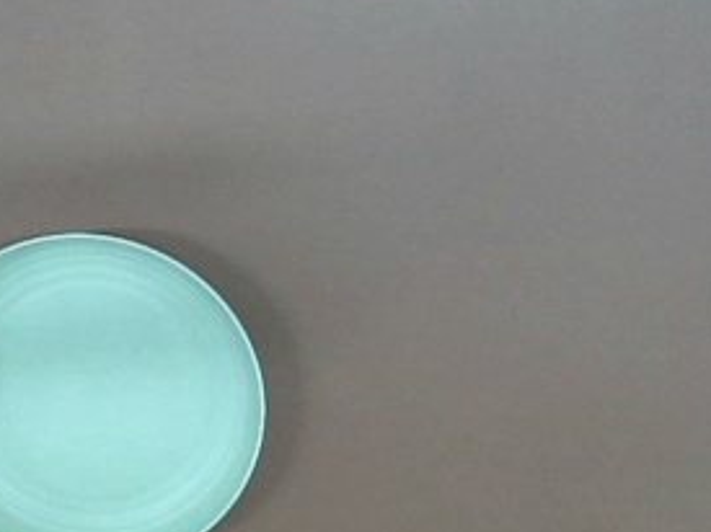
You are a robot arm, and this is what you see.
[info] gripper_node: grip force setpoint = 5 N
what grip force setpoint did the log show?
the log shows a grip force setpoint of 5 N.

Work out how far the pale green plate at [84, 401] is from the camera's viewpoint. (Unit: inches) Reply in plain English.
I'd say 24.9 inches.

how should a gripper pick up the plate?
pinch it gently by the rim

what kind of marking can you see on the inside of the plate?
it has faint concentric rings running around near its edge.

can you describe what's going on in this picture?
a round, pale turquoise plate sits at the lower left, partly cut off by the edge of the frame. the rest is a plain grey-brown surface, with a soft shadow beside the plate.

